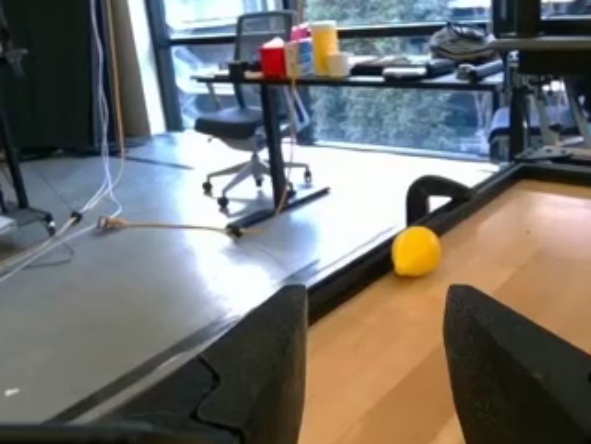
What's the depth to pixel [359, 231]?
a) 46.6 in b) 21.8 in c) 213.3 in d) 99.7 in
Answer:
d
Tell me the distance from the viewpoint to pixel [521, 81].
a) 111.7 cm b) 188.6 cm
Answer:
a
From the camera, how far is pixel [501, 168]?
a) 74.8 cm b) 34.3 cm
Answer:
a
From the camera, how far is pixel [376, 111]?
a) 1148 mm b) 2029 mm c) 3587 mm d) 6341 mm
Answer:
c
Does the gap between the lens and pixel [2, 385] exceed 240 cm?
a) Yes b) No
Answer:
b
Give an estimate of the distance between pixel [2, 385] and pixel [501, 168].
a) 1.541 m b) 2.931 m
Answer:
a
